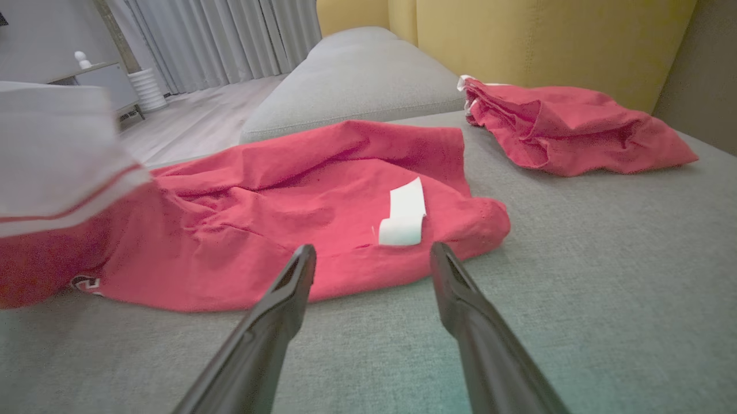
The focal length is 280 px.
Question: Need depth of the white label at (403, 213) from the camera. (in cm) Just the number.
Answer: 18.4

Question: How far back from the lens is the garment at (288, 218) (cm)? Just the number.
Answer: 20.8

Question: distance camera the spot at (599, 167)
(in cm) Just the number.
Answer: 22.4

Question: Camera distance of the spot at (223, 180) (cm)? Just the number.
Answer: 24.0

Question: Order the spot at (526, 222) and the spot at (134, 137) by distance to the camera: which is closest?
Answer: spot at (526, 222)

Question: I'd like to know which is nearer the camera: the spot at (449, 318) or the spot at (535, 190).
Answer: spot at (449, 318)

